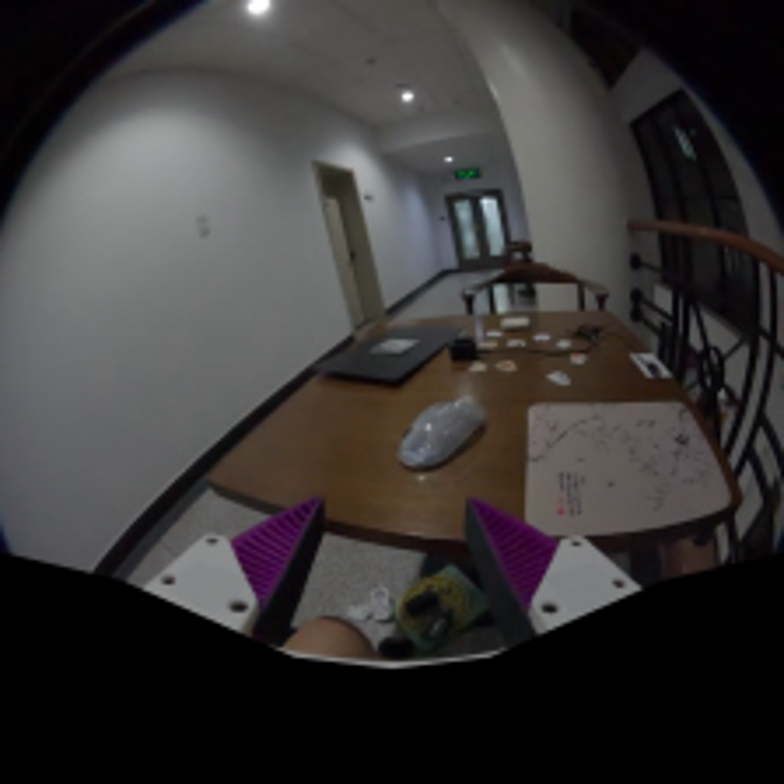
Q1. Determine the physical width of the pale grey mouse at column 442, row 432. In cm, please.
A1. 4.3 cm.

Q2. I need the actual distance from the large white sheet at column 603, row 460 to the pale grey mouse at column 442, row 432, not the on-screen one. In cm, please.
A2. 13.6 cm.

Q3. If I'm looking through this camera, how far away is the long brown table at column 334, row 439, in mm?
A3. 304 mm.

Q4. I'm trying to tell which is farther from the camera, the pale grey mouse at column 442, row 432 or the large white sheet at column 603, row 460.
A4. The pale grey mouse.

